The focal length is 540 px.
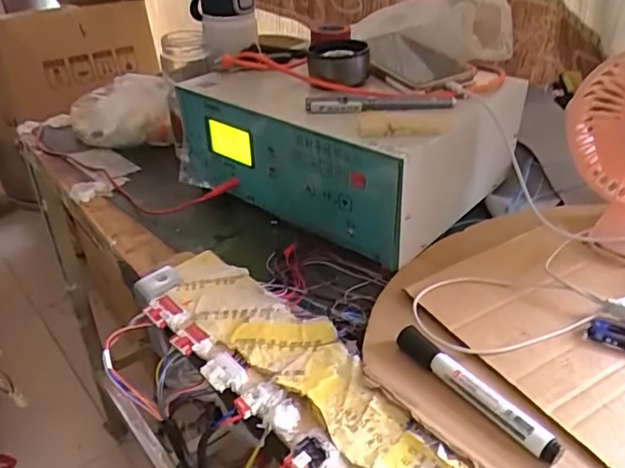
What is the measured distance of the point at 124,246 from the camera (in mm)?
586

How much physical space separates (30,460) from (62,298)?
50.5cm

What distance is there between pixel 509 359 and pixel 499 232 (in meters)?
0.18

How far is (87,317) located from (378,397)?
84.6 centimetres

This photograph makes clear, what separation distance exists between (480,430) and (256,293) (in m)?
0.21

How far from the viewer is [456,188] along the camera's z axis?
1.794 feet

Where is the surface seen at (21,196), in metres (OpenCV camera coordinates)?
(-1.058, -0.138, 1.966)

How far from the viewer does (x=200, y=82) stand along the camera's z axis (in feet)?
2.08

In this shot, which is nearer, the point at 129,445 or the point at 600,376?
the point at 600,376

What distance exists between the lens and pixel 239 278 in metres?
0.50

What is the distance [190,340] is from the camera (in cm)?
43.8

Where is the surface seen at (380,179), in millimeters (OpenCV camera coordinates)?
(62, -49, 493)

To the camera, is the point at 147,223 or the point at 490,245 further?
the point at 147,223

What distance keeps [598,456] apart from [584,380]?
63 mm

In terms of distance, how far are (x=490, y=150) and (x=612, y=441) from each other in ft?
1.06

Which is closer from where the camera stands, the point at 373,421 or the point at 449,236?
the point at 373,421

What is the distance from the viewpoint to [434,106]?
545 millimetres

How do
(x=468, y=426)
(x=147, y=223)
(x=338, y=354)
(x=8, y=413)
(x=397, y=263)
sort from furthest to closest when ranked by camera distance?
1. (x=8, y=413)
2. (x=147, y=223)
3. (x=397, y=263)
4. (x=338, y=354)
5. (x=468, y=426)

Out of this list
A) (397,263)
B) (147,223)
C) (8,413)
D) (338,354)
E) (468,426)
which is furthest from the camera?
(8,413)

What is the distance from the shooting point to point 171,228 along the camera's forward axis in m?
0.61

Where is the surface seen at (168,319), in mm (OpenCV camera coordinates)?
(-123, 73, 462)

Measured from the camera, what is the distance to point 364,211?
523 mm

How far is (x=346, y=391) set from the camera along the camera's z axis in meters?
0.39
